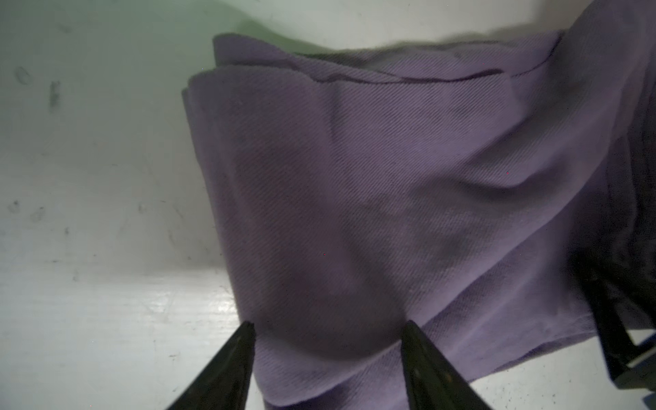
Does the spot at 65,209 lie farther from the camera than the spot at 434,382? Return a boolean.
True
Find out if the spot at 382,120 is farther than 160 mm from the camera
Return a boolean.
False
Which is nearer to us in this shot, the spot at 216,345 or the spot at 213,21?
The spot at 213,21.
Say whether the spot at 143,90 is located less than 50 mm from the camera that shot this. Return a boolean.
False
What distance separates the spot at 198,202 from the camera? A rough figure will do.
111 mm.
